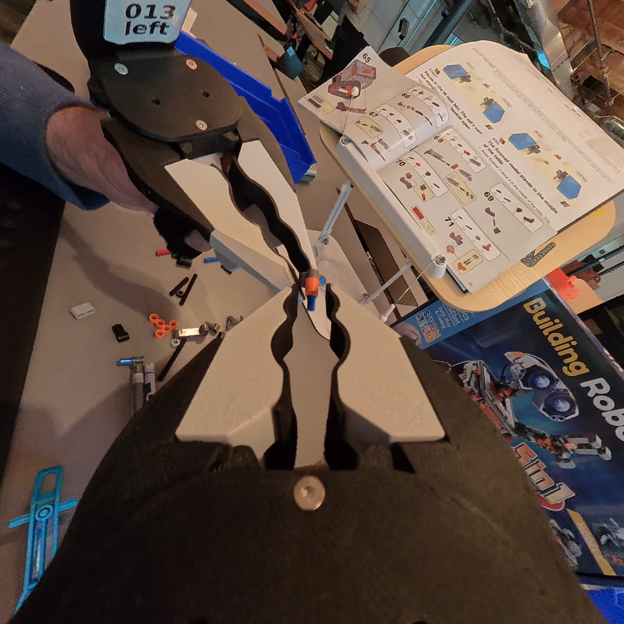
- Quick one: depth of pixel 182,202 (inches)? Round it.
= 5
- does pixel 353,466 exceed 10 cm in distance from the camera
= yes
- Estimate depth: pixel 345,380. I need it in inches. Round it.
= 3
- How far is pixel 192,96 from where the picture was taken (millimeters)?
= 151
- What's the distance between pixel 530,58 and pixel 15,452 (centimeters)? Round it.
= 815
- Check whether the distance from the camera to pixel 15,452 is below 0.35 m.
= yes
